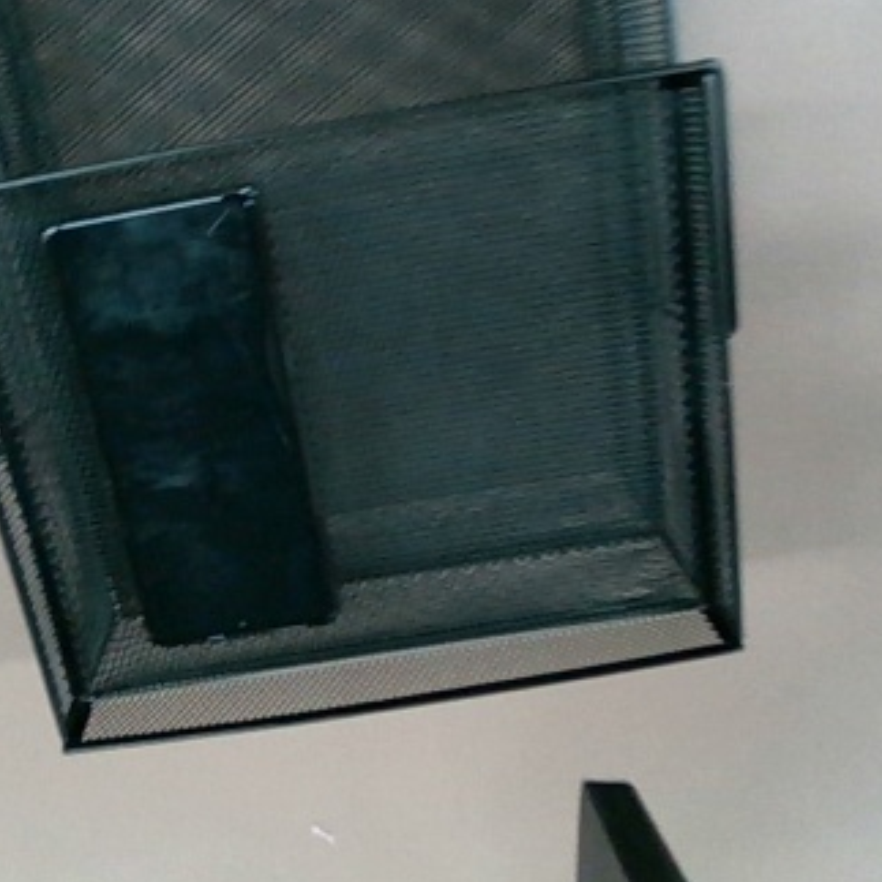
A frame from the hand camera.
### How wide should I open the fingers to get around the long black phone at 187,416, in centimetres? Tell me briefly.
The real width of the long black phone at 187,416 is roughly 7 cm.

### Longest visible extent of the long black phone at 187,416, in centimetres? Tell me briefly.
The actual length of the long black phone at 187,416 is close to 15 cm.

